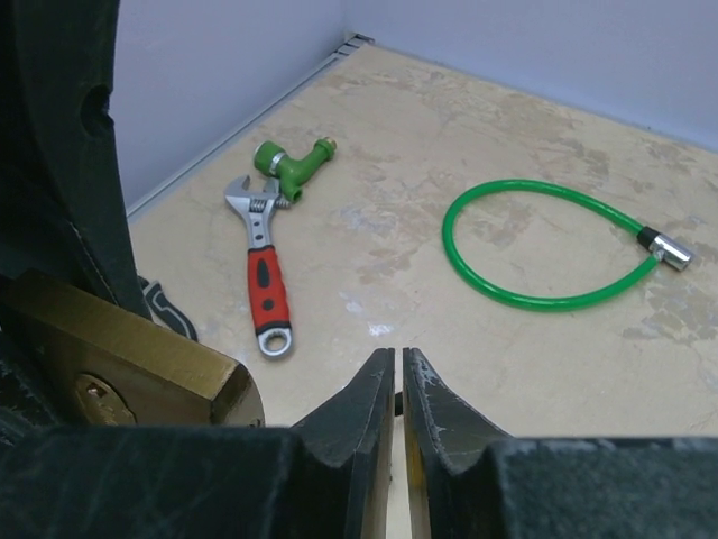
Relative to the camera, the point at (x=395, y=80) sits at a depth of 746 millimetres.
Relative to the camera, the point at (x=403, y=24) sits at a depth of 796 millimetres.
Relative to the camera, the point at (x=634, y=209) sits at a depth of 547 millimetres.
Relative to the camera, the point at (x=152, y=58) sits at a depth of 603 millimetres.
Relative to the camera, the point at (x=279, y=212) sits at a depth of 582 millimetres.
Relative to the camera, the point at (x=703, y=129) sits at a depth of 620 millimetres.
